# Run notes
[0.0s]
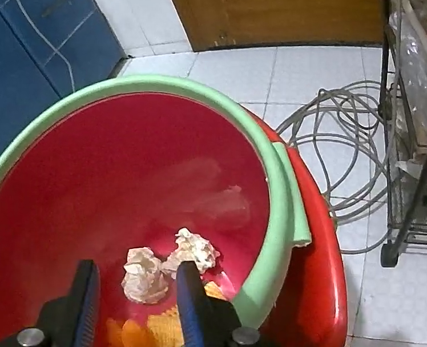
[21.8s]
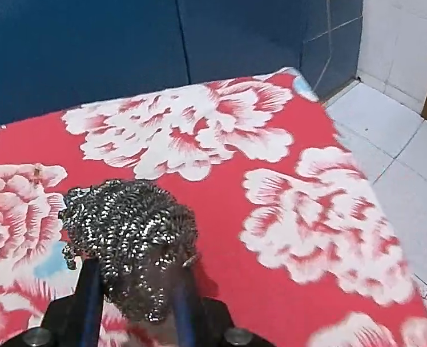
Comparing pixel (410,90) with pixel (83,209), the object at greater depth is pixel (410,90).
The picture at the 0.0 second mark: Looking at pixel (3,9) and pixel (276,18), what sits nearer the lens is pixel (3,9).
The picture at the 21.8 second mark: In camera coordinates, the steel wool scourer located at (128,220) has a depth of 11 cm.
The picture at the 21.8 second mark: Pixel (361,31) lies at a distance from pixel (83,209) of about 124 cm.
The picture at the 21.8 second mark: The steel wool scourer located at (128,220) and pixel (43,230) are 11 cm apart.
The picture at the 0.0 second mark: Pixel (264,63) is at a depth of 111 cm.
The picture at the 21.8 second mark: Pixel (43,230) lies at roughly 19 cm from the camera.
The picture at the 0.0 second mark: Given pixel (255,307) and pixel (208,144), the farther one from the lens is pixel (208,144).
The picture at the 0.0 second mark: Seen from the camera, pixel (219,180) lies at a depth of 32 cm.
